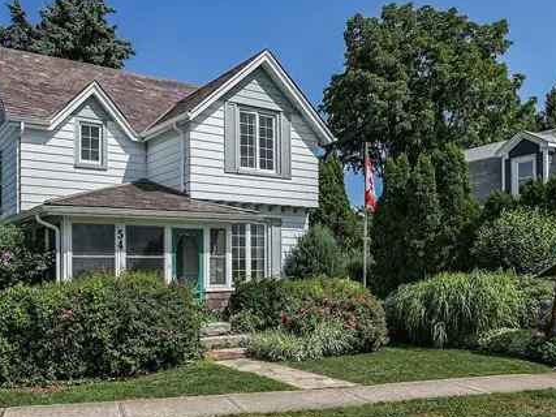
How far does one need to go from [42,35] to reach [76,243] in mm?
23829

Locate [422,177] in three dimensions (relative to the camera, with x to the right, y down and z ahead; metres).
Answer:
(3.95, -0.84, 18.86)

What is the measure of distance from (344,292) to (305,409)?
5581 mm

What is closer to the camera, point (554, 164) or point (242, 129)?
point (242, 129)

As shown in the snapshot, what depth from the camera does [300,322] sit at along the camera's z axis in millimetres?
12917

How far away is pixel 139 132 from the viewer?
1946cm

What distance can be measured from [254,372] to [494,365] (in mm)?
4076

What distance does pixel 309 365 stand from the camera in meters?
11.5

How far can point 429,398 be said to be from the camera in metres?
8.79

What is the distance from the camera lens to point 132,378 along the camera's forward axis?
10.2 m

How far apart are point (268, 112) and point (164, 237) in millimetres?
5066

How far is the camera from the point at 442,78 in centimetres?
3674

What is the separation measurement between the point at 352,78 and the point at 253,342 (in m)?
26.7

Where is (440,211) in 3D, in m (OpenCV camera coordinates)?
(4.46, 0.09, 18.94)

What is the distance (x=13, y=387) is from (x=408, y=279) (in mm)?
12383

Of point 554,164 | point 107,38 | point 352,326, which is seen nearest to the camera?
point 352,326

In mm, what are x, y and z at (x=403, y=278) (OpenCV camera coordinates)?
(3530, 1972, 19463)

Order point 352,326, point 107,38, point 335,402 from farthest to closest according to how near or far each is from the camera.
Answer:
1. point 107,38
2. point 352,326
3. point 335,402

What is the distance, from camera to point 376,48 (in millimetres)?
37001

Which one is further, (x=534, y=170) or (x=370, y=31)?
(x=370, y=31)

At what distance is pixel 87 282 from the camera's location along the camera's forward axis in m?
10.6

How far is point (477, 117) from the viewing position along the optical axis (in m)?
38.4
